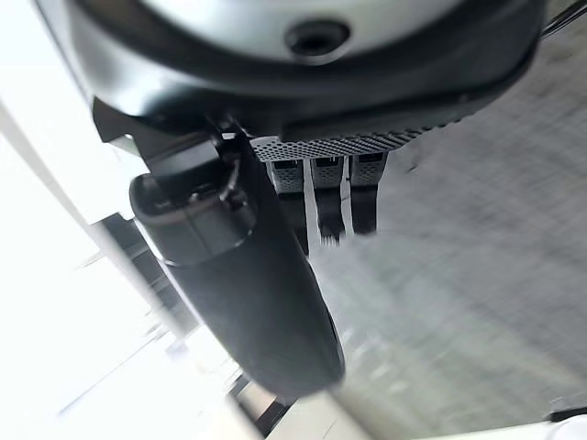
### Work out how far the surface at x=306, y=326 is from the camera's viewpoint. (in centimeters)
8.3 centimeters

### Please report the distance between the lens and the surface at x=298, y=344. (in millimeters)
82 millimeters

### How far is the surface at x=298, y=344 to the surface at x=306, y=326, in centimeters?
0.5 centimeters

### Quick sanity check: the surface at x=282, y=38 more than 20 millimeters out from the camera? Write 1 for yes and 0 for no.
1

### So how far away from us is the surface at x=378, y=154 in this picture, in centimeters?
11.6 centimeters

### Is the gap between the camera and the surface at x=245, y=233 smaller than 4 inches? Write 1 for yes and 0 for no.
1

